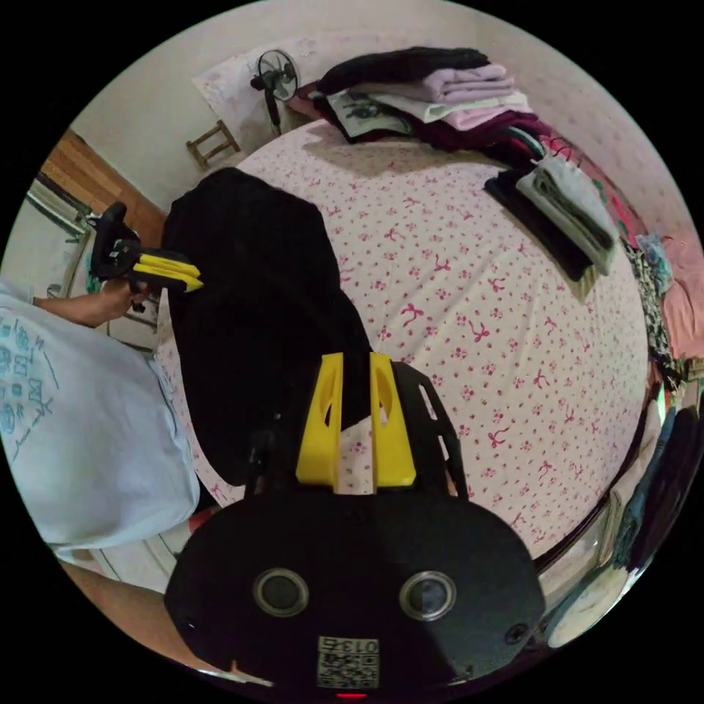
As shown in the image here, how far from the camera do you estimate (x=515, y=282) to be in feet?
0.870

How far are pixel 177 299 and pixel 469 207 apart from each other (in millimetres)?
612

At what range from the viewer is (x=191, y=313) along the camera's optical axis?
30.6 cm

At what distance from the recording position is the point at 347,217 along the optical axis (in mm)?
325

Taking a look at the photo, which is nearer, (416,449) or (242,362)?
(416,449)

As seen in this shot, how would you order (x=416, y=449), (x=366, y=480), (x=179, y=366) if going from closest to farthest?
(x=416, y=449), (x=366, y=480), (x=179, y=366)

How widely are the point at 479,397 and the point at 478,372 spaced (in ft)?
0.110

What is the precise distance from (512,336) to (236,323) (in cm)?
42.6

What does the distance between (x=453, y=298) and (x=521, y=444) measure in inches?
9.63

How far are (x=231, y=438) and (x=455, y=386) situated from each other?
334 mm

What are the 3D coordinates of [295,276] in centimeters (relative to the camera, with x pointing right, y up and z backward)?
(-8.6, 11.8, -28.3)

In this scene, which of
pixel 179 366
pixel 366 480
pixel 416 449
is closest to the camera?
pixel 416 449

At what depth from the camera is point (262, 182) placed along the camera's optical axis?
0.338 metres

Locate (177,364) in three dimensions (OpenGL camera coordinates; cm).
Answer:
(-35.8, -1.6, -32.6)

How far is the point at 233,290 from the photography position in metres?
0.297

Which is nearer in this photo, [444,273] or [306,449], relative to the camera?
[306,449]

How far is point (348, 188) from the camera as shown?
339 mm

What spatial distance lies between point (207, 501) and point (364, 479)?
1.106 ft

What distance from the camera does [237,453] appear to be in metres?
0.261

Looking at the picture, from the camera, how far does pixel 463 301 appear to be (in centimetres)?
27.3

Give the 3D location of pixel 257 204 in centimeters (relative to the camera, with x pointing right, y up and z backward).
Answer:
(-19.1, 30.5, -31.8)

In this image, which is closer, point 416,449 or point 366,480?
point 416,449

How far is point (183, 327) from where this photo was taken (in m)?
0.308
